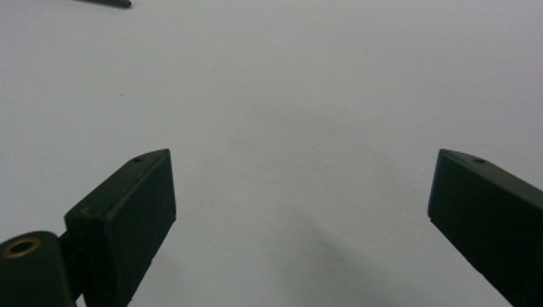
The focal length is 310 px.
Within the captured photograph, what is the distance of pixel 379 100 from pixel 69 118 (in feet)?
0.624

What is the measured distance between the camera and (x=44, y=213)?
0.484 ft

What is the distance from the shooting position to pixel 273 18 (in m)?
0.242

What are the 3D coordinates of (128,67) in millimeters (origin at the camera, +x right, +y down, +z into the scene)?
(-99, -59, 208)

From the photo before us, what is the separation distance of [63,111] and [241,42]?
0.125 m

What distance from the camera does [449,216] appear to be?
0.290 feet

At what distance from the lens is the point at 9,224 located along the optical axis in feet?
0.474

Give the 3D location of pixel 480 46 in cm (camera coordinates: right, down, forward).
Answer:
(15.4, -7.8, 22.1)

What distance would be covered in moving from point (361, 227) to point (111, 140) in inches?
5.63

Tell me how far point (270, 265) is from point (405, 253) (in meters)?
0.060

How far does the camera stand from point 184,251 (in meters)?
0.137

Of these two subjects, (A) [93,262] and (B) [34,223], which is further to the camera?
(B) [34,223]

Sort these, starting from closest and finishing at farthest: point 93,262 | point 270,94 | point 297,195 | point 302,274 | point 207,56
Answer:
point 93,262, point 302,274, point 297,195, point 270,94, point 207,56

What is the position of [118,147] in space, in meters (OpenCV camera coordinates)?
(-0.086, -0.003, 0.169)

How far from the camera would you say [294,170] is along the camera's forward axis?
16.1 centimetres

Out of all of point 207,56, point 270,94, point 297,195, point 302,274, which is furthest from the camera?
point 207,56

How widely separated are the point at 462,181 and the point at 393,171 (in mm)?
78

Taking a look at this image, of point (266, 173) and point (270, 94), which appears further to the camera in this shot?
point (270, 94)

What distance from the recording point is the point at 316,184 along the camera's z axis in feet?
0.511

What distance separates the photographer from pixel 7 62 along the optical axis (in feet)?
0.696

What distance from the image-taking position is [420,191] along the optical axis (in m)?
0.154

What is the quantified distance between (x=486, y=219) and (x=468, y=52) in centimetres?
19.0

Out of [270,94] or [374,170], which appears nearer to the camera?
[374,170]
